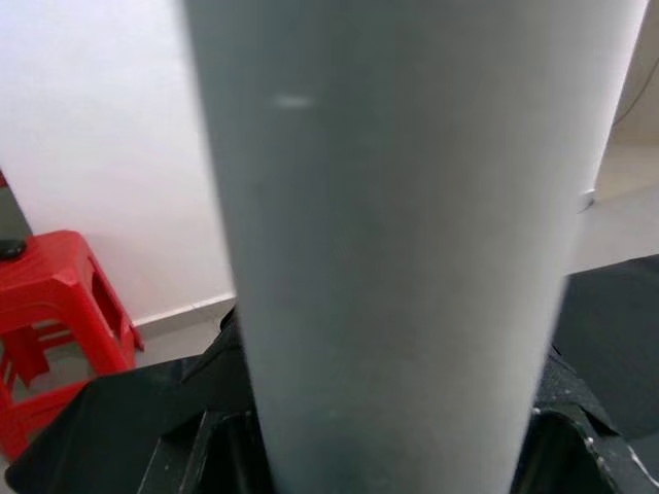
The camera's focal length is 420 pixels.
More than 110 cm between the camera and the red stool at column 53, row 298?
no
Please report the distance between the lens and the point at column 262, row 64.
4.1 cm or so.
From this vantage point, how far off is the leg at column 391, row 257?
4.6 cm or so.
